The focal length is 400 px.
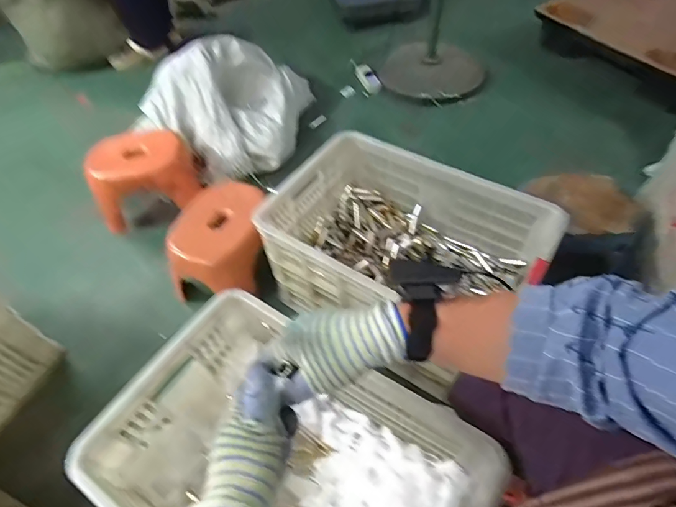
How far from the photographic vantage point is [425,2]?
1712mm

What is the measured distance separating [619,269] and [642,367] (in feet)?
2.354

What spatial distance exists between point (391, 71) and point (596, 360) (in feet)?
5.046

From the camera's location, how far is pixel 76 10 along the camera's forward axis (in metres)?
1.593

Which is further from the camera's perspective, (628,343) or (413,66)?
(413,66)

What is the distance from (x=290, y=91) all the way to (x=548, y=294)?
3.981 ft

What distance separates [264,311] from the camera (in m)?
0.702

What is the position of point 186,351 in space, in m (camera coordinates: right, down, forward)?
(-0.262, 0.169, 0.696)

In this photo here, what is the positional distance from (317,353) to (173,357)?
40.4 centimetres

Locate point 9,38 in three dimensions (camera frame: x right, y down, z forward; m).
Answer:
(-1.401, -0.919, 1.716)

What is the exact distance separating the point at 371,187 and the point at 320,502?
698 mm

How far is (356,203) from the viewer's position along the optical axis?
1.029 metres

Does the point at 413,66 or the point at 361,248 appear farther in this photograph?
the point at 413,66

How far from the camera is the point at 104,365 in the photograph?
971 millimetres

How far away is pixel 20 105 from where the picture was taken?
73.21 inches

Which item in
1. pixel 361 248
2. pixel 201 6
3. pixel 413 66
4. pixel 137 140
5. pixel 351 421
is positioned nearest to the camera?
pixel 351 421

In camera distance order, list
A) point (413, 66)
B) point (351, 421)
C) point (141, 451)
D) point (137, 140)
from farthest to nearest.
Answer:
point (413, 66) → point (137, 140) → point (351, 421) → point (141, 451)

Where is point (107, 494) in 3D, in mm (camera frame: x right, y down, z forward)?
(-307, 321, 537)

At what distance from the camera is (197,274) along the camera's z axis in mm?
913

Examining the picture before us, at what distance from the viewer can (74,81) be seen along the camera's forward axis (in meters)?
1.841

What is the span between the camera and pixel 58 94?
1.905m

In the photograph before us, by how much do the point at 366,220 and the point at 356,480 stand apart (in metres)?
0.569

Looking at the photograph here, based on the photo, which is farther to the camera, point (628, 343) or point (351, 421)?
point (351, 421)
